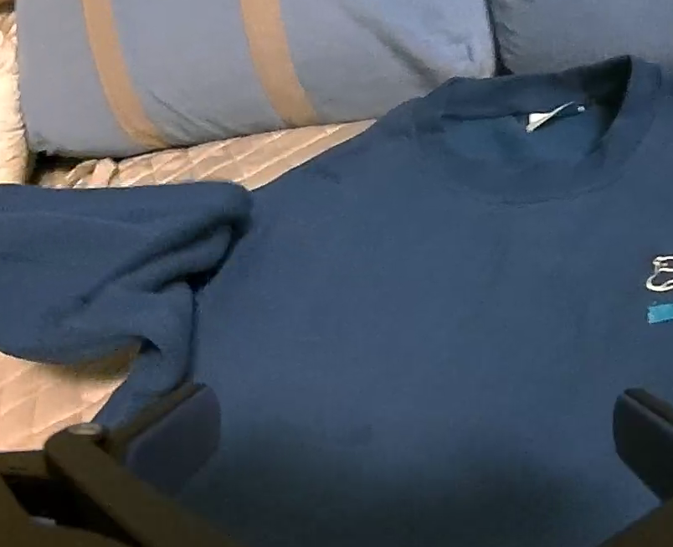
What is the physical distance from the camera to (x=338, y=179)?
0.450 meters

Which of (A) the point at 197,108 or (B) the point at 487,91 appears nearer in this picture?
(B) the point at 487,91

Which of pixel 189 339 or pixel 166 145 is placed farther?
pixel 166 145

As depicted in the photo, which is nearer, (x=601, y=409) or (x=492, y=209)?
(x=601, y=409)

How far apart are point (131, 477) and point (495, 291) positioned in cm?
25.3

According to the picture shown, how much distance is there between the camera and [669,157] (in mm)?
319

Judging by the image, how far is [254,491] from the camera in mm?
272

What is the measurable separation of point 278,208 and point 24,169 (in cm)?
41.2

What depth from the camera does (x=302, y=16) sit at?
491mm

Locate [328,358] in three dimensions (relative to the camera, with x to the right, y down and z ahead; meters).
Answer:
(-0.004, 0.044, 0.320)

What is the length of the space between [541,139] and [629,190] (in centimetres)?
8.7

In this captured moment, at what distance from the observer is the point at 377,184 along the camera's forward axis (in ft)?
1.388

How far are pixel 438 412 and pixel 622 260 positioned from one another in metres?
0.119

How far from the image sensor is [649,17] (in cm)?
36.7

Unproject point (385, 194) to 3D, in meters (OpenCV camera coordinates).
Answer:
(0.033, -0.053, 0.413)

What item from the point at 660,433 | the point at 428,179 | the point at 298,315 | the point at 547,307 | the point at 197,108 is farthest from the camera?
the point at 197,108

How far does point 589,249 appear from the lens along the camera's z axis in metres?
0.300

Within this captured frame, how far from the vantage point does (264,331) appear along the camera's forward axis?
356mm

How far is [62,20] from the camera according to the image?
596mm

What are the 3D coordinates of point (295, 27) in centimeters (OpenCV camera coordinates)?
(-3.8, -20.7, 49.8)

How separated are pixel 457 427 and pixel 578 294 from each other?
89 millimetres

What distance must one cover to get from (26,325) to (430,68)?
350 mm

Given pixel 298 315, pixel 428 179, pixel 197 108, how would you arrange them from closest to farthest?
1. pixel 298 315
2. pixel 428 179
3. pixel 197 108
